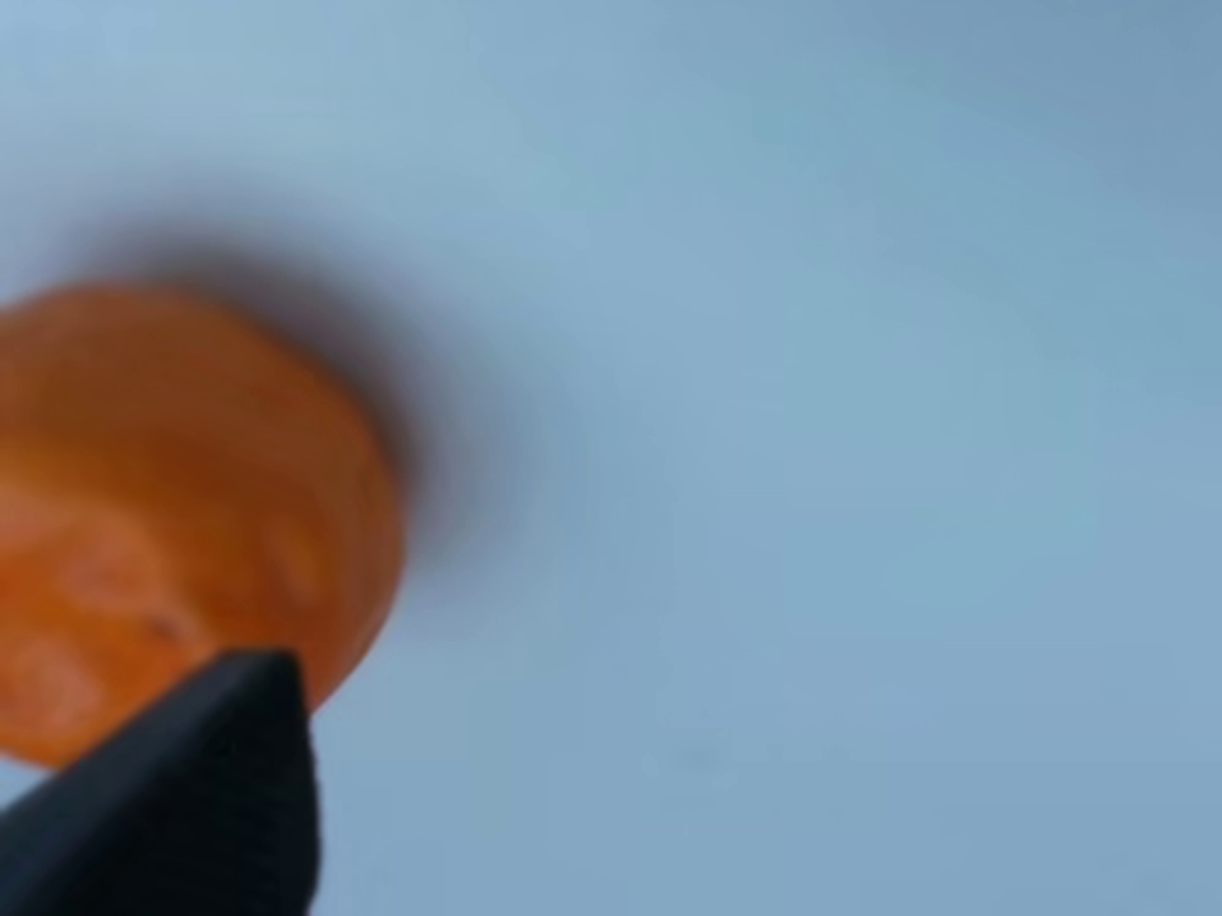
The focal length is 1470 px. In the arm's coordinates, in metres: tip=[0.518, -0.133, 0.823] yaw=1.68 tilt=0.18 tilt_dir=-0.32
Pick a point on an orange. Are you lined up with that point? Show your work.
Orange: at (204, 500)
Spot straight below the gripper: (864, 152)
Error right in the image ≈ -0.086 m
Error up in the image ≈ -0.033 m
Image right, in the arm's axes = (cos(yaw), sin(yaw)) = (cos(1.68), sin(1.68)) = (-0.109, 0.994)
Image up, in the arm's axes = (-sin(yaw), cos(yaw)) = (-0.994, -0.109)
Move = error right · image right + error up · image up = -0.086 · (-0.109, 0.994) + (-0.033) · (-0.994, -0.109) = (0.042, -0.082) m
New position = tip + move = (0.518, -0.133) + (0.042, -0.082) = (0.560, -0.215) m
Distance to move = √(0.042² + (-0.082)²) = 0.092 m
Lined up (within 0.02 m)? 0.092 ≥ 0.02, so no
